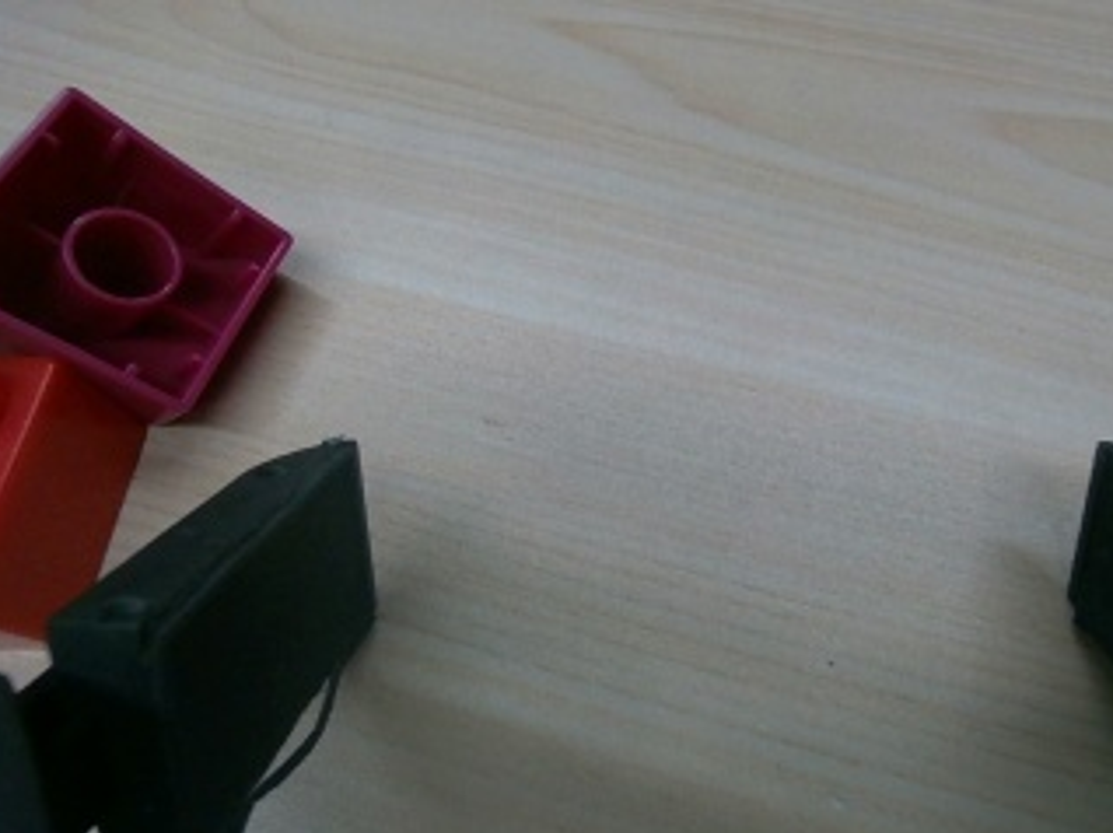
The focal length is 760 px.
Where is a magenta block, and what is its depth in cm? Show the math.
Position in the image: (96, 264)
Opposite edges: (35, 355), (169, 154)
Apparent span = √((169 − 35)² + (355 − 154)²) = 242 px
Real span ≈ 3.3 cm
Distance = focal length × real span ÷ apparent span = 760 × 3.3 ÷ 242 = 10.4 cm
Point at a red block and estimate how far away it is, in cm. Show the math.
Position in the image: (29, 446)
Opposite edges: (29, 362), (29, 635)
Apparent span = 635 − 362 = 273 px
Real span ≈ 3.3 cm
Distance = focal length × real span ÷ apparent span = 760 × 3.3 ÷ 273 = 9.2 cm
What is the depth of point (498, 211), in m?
0.130
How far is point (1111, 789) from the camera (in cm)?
8.9
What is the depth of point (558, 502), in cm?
10.6
